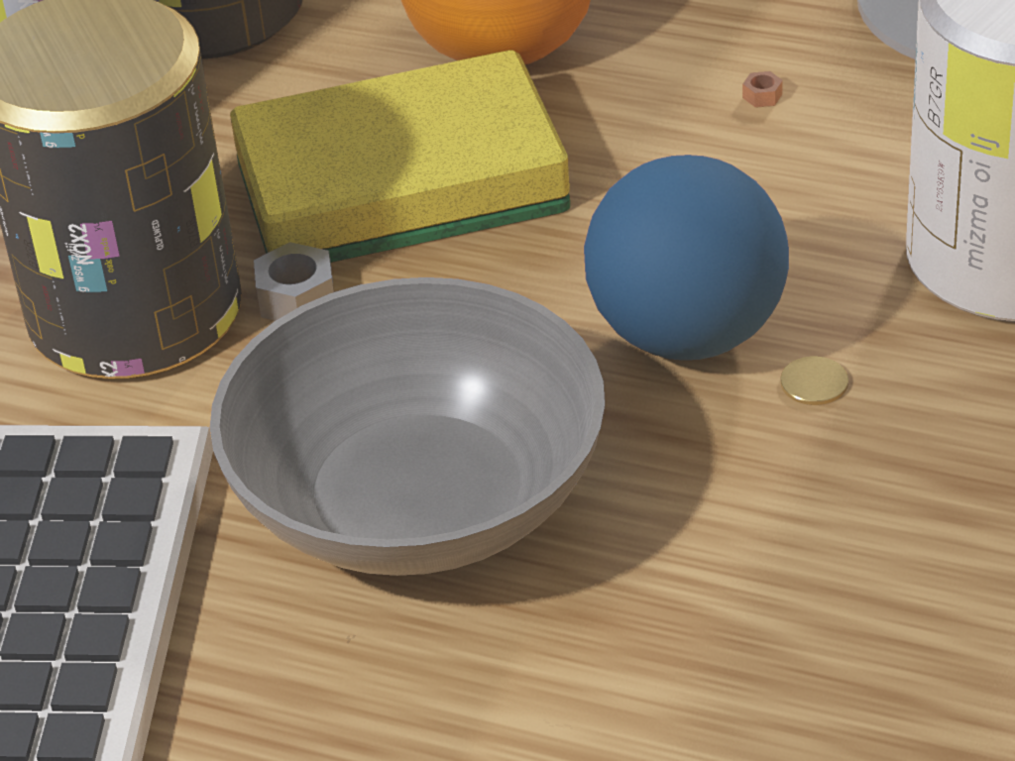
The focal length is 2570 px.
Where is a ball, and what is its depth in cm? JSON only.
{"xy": [686, 257], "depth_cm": 80.1}
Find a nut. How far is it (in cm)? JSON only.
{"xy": [762, 89], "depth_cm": 94.4}
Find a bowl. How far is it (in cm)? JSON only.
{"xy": [408, 423], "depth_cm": 82.7}
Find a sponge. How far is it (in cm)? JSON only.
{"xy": [401, 158], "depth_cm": 89.7}
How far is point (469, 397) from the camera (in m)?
0.83
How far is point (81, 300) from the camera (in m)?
0.83
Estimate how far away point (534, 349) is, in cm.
81.6
